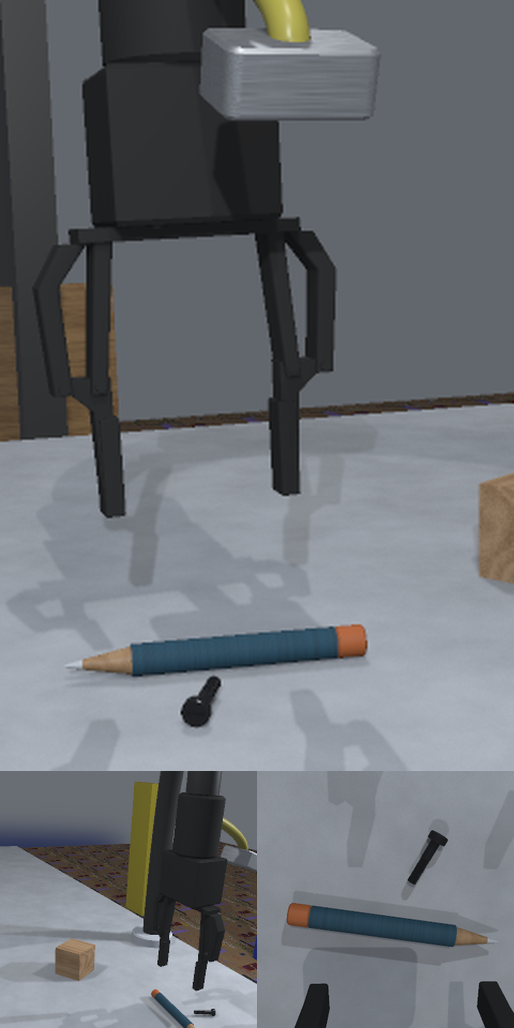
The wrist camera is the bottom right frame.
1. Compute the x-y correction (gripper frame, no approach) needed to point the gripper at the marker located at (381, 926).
left by 1.0 centimetres; up by 0.9 centimetres
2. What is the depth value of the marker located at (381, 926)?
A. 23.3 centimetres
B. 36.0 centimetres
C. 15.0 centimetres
A. 23.3 centimetres
